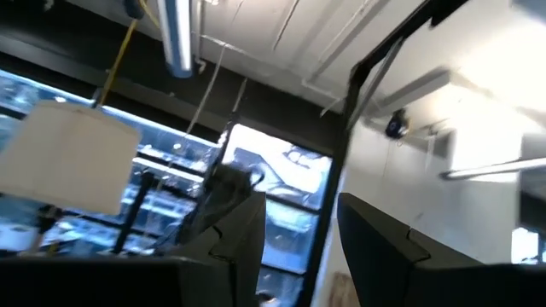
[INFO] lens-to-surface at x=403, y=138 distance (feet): 12.0
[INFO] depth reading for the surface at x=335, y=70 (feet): 10.9
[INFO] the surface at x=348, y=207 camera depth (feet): 0.3
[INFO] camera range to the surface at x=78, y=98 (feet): 10.6
